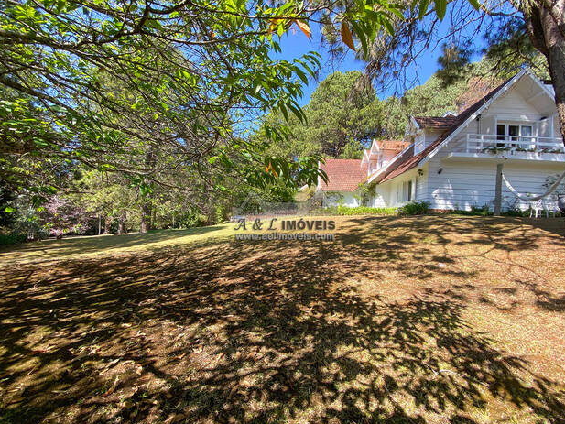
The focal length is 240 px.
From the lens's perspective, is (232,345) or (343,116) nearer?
(232,345)

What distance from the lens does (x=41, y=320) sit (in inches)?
123

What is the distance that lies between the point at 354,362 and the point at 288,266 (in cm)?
296

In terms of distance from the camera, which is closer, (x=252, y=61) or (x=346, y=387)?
(x=346, y=387)

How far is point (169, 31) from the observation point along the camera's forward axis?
229 centimetres

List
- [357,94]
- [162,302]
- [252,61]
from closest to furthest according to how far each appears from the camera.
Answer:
[252,61]
[162,302]
[357,94]

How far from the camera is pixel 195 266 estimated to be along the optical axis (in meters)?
5.62

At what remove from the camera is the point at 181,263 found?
6.04m

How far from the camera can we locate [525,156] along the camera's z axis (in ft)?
36.4

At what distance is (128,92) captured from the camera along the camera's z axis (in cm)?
423

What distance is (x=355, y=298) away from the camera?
11.8ft

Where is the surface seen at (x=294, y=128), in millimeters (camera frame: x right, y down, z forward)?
(1501, -10342, 30256)

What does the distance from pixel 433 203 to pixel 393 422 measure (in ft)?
40.6

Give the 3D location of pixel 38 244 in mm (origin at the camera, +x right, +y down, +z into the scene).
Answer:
(-9784, 1339, 9811)

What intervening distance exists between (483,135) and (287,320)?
13010mm

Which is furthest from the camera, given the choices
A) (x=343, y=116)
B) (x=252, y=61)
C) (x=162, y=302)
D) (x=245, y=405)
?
(x=343, y=116)

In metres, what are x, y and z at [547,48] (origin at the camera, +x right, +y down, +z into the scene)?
(5.48, -3.39, 4.99)

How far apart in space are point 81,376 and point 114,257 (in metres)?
5.75

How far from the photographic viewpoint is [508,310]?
3136mm

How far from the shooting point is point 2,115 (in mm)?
2580

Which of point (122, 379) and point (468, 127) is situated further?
point (468, 127)

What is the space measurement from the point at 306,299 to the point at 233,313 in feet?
3.59

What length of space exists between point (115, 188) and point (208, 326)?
1245 cm
